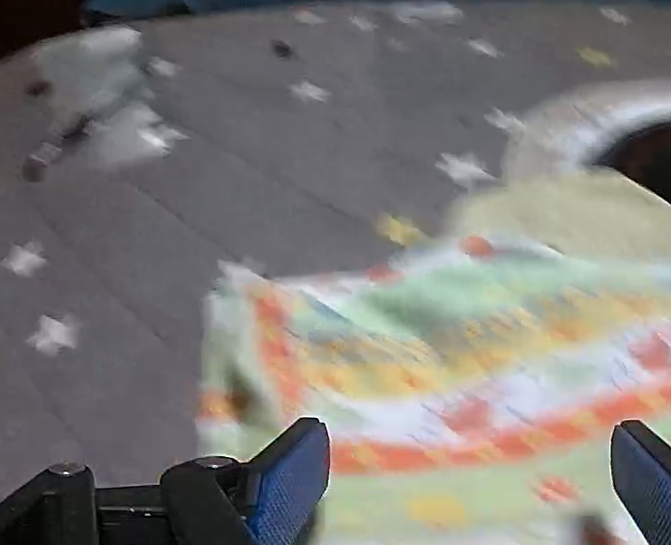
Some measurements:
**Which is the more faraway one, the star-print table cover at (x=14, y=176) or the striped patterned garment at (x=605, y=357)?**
The star-print table cover.

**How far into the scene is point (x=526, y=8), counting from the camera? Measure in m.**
~0.51 m.

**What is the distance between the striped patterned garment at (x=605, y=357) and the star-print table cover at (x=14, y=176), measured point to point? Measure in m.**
~0.33 m.

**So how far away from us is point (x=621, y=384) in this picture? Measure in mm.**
~200 mm.

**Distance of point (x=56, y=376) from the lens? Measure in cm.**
~24 cm.

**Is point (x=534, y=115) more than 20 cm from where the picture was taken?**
Yes.

